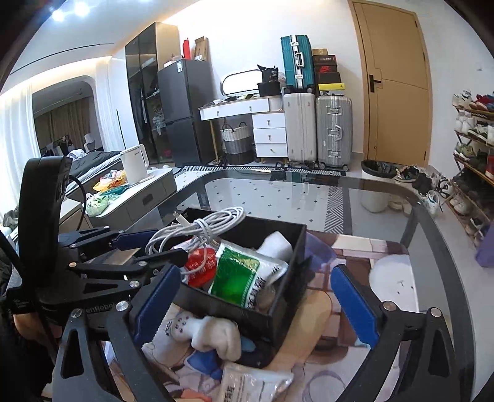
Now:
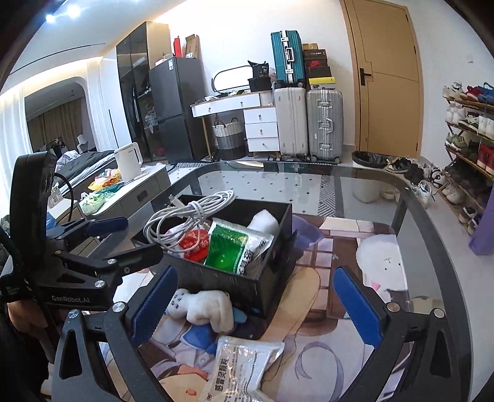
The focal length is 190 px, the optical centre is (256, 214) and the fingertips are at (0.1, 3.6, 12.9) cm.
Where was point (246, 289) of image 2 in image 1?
[256, 321]
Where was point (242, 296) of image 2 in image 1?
[251, 326]
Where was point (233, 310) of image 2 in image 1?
[241, 339]
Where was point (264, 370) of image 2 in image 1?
[272, 399]
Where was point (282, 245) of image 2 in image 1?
[295, 270]
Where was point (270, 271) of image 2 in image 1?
[283, 300]
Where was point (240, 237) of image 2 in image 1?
[250, 262]
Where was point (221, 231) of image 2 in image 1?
[230, 254]
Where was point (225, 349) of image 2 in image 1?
[231, 377]
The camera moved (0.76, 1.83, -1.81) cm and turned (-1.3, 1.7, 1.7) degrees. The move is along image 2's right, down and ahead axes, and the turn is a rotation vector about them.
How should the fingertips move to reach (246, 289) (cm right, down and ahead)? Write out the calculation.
Match in image 1: (256, 321)
Lens distortion: too large to triangulate
Depth ≈ 15.5 cm
Right of the camera ≈ -0.9 cm
Down from the camera ≈ 6.5 cm
From the fingertips = (right, down, depth) − fingertips = (-0.9, 6.5, 15.5) − (0.1, 3.6, 12.9) = (-1.0, 2.9, 2.6) cm
Between the fingers? no
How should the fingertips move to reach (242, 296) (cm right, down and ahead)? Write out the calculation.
Match in image 1: (251, 326)
Lens distortion: too large to triangulate
Depth ≈ 16.4 cm
Right of the camera ≈ -1.3 cm
Down from the camera ≈ 7.6 cm
From the fingertips = (right, down, depth) − fingertips = (-1.3, 7.6, 16.4) − (0.1, 3.6, 12.9) = (-1.4, 4.0, 3.5) cm
Between the fingers? no
